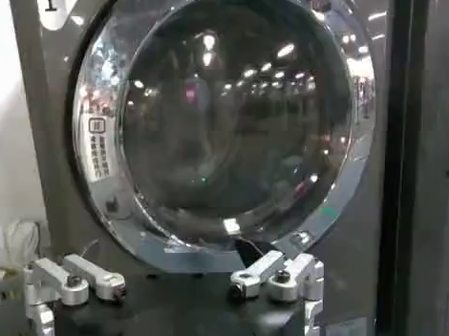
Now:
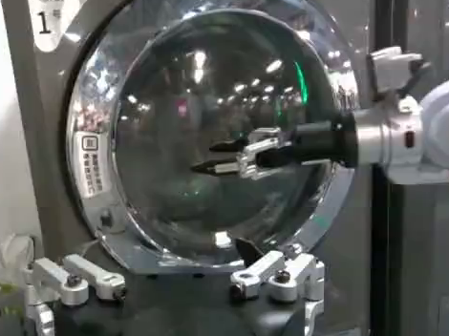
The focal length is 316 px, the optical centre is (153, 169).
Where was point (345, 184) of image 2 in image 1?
[357, 172]
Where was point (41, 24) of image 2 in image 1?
[47, 0]
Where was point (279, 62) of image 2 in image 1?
[291, 46]
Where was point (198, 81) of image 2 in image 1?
[206, 65]
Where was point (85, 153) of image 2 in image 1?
[92, 136]
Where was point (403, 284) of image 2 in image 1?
[411, 275]
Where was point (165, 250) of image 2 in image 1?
[173, 237]
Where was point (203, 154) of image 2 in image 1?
[210, 140]
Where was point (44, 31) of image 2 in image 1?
[50, 8]
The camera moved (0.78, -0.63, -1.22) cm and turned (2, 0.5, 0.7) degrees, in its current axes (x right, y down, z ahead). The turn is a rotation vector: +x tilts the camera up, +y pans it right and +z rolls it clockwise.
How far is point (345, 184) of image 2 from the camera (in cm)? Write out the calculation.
Match in image 1: (357, 172)
Lens distortion: small
Corrected for the turn = (357, 172) rotated by (-2, -0.5, -0.7) degrees = (353, 181)
Disparity in x = 353 - 345 = 8 px, too small to triangulate
Depth ≈ 60.6 cm
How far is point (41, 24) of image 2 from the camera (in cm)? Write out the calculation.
Match in image 1: (47, 0)
Lens distortion: small
Corrected for the turn = (47, 0) rotated by (-2, -0.5, -0.7) degrees = (44, 15)
Disparity in y = 15 - 24 = -9 px, too small to triangulate
Depth ≈ 50.0 cm
